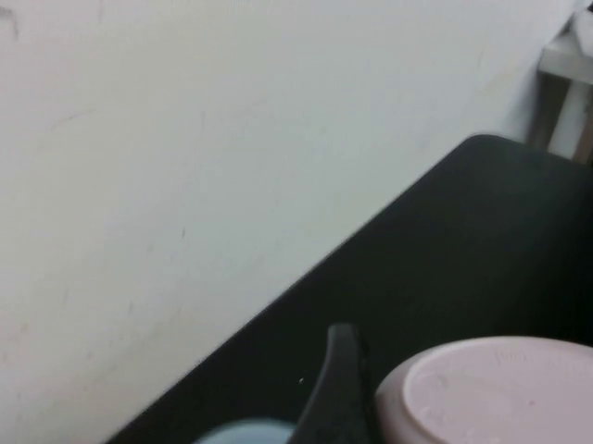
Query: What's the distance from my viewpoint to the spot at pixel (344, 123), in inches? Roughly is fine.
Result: The spot at pixel (344, 123) is at a depth of 18 in.
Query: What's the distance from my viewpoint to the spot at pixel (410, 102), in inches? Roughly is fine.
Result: The spot at pixel (410, 102) is at a depth of 21 in.
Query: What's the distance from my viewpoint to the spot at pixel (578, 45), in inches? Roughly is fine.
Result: The spot at pixel (578, 45) is at a depth of 31 in.
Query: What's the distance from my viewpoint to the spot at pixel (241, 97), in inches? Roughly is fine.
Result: The spot at pixel (241, 97) is at a depth of 14 in.
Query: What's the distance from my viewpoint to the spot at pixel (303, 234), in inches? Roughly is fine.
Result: The spot at pixel (303, 234) is at a depth of 19 in.
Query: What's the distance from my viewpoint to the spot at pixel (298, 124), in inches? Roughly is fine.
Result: The spot at pixel (298, 124) is at a depth of 16 in.
